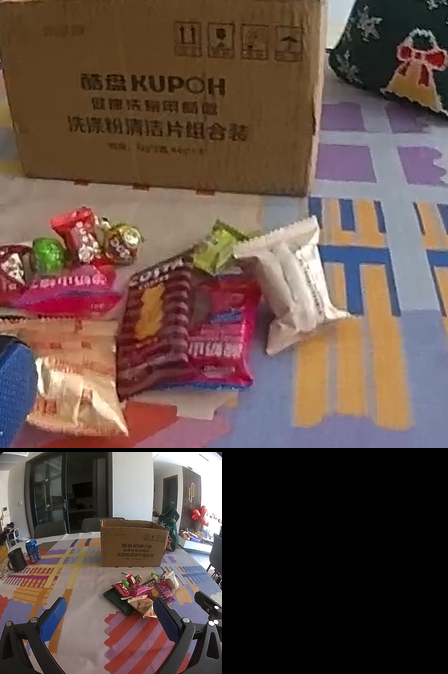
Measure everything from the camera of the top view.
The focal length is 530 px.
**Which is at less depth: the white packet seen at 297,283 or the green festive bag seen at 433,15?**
The white packet

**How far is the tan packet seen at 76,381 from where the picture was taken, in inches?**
8.6 in

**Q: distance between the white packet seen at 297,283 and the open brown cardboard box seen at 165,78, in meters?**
0.164 m

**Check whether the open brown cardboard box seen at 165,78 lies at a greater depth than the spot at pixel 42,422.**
Yes

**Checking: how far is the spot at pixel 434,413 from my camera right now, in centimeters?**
23.5 cm

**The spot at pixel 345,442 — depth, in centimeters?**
22.7 cm

